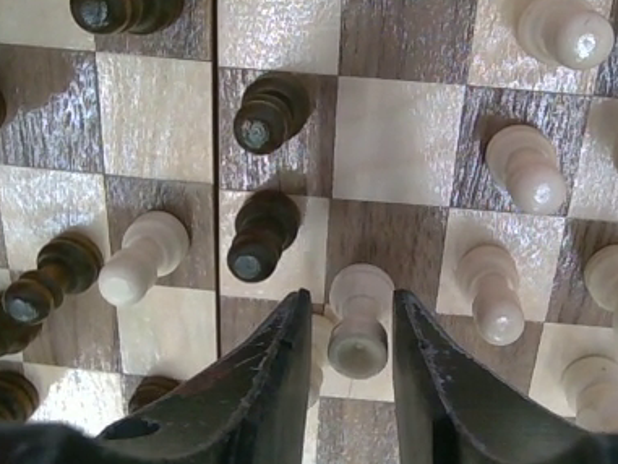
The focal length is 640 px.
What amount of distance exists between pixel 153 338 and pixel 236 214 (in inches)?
1.85

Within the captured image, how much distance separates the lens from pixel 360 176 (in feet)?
0.52

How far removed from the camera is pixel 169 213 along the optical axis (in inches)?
6.62

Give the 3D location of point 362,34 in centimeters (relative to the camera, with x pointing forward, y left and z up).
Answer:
(14.3, -1.2, 4.5)

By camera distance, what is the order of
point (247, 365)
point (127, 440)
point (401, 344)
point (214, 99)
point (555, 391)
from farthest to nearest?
1. point (555, 391)
2. point (214, 99)
3. point (401, 344)
4. point (247, 365)
5. point (127, 440)

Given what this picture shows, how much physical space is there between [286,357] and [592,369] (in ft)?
0.34

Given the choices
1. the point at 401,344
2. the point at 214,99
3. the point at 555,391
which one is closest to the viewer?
the point at 401,344

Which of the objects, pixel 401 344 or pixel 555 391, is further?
pixel 555 391

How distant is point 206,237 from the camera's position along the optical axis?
0.17 m

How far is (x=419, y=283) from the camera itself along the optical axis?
0.17 m

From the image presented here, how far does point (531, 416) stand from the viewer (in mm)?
77

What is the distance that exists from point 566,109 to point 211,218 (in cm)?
9.2

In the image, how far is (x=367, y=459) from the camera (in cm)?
19.3

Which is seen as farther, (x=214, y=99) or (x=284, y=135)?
(x=214, y=99)

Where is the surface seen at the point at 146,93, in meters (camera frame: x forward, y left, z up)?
(0.156, 0.039, 0.033)

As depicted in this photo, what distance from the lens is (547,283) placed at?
162mm

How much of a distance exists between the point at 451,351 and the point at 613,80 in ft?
0.27

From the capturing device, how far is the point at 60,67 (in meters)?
0.16

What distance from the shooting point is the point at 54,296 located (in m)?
0.16

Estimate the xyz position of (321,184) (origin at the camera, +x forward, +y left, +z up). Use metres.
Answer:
(0.159, -0.004, 0.012)

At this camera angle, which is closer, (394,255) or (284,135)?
(284,135)

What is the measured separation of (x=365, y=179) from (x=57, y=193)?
0.08 meters
